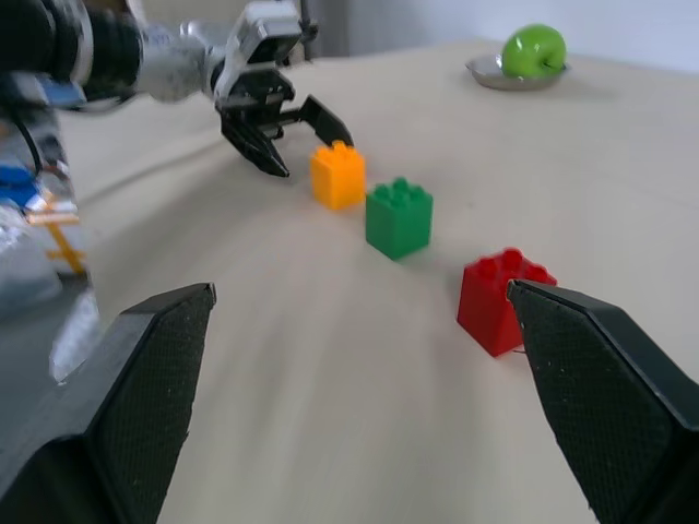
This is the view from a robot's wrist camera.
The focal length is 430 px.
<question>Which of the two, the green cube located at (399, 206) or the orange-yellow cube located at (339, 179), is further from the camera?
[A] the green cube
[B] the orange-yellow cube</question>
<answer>[B] the orange-yellow cube</answer>
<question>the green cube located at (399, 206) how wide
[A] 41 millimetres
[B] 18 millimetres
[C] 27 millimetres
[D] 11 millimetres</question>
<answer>[A] 41 millimetres</answer>
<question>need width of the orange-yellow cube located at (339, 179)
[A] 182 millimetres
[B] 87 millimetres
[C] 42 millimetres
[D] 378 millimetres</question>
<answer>[C] 42 millimetres</answer>
